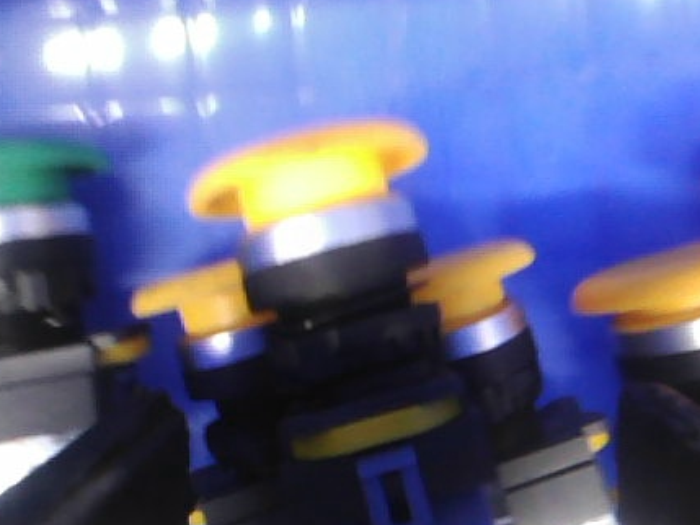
The estimated depth of the spot at pixel 323,326 from the camera is 11.5 centimetres.
The estimated depth of the spot at pixel 356,64 from the camera is 17.8 centimetres.
The estimated depth of the spot at pixel 309,7 from the camera is 17.9 centimetres.
The estimated depth of the spot at pixel 243,185 from the camera is 12.1 centimetres.
The estimated depth of the spot at pixel 62,287 from the camera is 14.9 centimetres.
The estimated depth of the spot at pixel 446,38 from the camera is 17.8 centimetres.
The estimated distance from the spot at pixel 381,450 to the spot at pixel 243,185 is 4.4 centimetres.
The distance from the camera to the spot at pixel 381,450 comes out to 10.9 centimetres.
